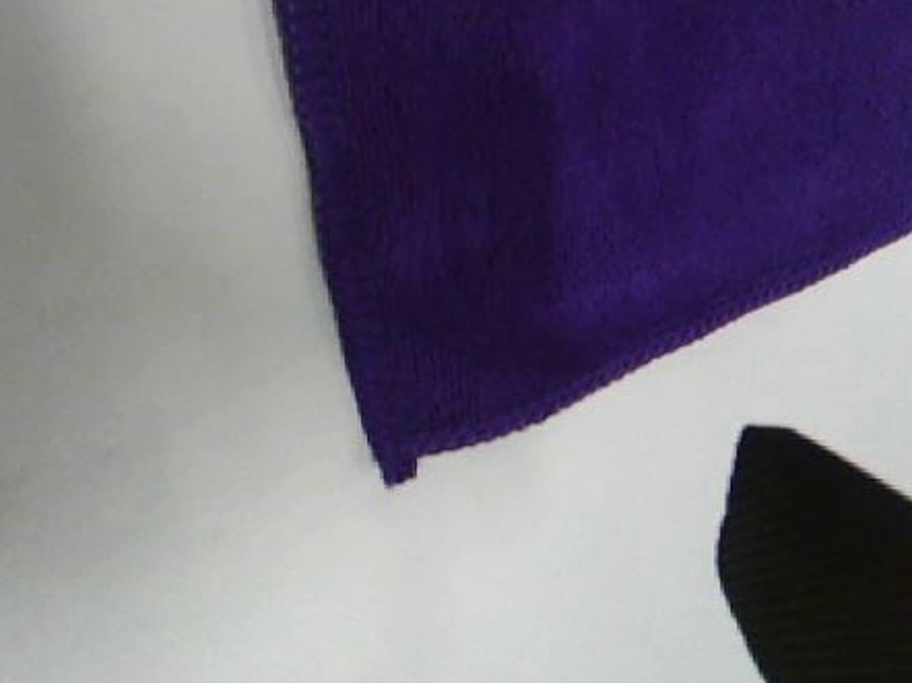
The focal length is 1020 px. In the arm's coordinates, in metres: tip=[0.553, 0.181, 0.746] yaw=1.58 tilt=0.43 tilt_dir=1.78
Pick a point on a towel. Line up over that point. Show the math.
Towel: pixel (638, 52)
Where the gripper would land: (265, 430)
Offset right in the image ≈ 0.059 m
Offset up in the image ≈ 0.048 m
Image right, in the arm's axes = (cos(yaw), sin(yaw)) = (cos(1.58), sin(1.58)) = (-0.009, 1.000)
Image up, in the arm's axes = (-sin(yaw), cos(yaw)) = (-1.000, -0.009)
Move = offset right * image right + offset up * image up = 0.059 * (-0.009, 1.000) + 0.048 * (-1.000, -0.009) = (-0.049, 0.059) m
New position = tip + move = (0.553, 0.181) + (-0.049, 0.059) = (0.504, 0.240) m
Distance to move = sqrt((-0.049)^2 + 0.059^2) = 0.077 m
Lined up before the move (within 0.02 m)? 0.077 >= 0.02, so no
